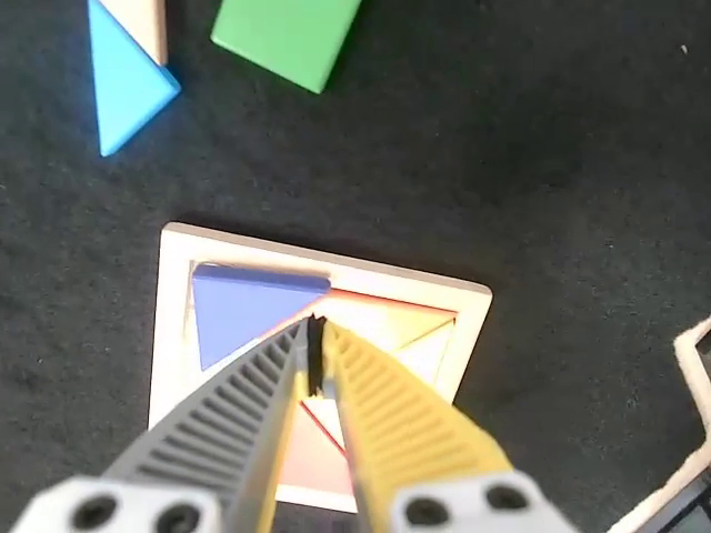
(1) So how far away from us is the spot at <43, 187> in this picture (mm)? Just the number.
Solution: 171
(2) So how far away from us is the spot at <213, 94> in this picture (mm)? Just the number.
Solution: 156
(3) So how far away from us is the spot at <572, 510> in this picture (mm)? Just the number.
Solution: 232
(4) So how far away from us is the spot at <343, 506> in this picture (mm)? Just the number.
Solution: 227
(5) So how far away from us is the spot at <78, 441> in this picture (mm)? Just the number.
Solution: 224
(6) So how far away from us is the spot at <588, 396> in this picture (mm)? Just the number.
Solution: 203
